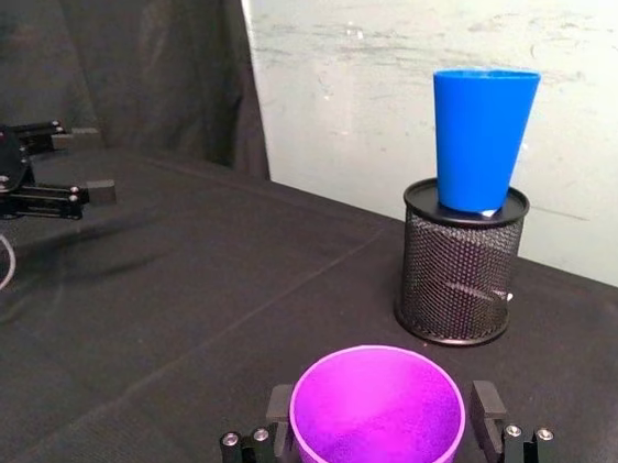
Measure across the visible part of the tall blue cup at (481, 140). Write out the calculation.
True span ≈ 5.0 cm
Edge pixels: (437, 140), (521, 140)
Apparent span = 521 - 437 = 84 px
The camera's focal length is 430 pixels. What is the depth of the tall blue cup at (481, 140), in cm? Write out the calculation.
Distance = focal length × true span / apparent span = 430 × 5.0 / 84 = 25.6 cm
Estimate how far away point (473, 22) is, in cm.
62.9
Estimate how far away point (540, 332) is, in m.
0.325
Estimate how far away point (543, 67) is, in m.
0.591
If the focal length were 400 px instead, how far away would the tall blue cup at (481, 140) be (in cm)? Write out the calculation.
Distance = focal length × true span / apparent span = 400 × 5.0 / 84 = 23.8 cm
